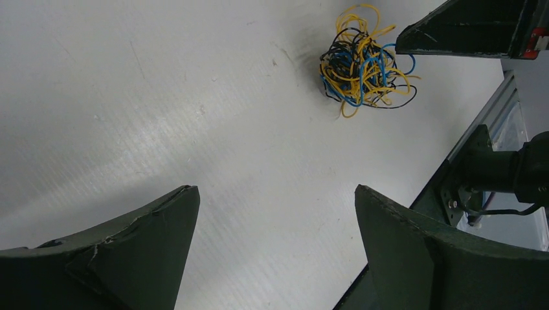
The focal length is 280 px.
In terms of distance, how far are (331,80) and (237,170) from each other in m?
0.115

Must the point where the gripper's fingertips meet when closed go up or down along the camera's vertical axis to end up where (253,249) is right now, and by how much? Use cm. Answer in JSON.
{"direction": "down", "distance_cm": 5.8}

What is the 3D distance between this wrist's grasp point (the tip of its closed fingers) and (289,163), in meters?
0.102

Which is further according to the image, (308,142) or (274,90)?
(308,142)

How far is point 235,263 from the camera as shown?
0.723 ft

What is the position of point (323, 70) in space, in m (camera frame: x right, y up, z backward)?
(0.041, 0.077, -0.252)

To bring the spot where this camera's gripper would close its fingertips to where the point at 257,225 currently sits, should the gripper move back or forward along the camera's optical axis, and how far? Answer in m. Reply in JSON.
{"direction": "forward", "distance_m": 0.083}

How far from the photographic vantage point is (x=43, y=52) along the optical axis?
0.510 feet

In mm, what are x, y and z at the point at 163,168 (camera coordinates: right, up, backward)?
(-77, -8, -191)

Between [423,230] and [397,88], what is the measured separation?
0.975ft

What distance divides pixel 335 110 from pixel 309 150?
53mm

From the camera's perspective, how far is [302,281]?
25.8cm

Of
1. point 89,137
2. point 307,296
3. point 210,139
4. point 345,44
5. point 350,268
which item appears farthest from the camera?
point 350,268

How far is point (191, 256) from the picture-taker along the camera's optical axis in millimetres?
201

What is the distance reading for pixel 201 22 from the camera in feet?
0.677

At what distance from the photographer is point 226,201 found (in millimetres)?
217

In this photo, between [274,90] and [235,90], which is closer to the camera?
[235,90]

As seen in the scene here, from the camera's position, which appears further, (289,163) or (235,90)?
(289,163)

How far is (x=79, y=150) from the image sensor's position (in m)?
0.164

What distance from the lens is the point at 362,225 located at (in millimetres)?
138

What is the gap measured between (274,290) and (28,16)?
24.9 centimetres

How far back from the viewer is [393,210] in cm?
10.5

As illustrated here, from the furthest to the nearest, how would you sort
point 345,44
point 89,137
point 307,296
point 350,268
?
point 350,268 > point 307,296 > point 345,44 > point 89,137

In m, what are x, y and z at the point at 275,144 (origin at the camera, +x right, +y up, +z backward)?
(-0.001, 0.010, -0.242)

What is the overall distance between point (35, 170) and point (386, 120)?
1.051 feet

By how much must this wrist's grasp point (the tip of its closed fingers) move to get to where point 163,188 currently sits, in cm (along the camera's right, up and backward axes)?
(-7.5, -0.4, -4.1)

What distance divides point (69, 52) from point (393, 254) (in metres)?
0.198
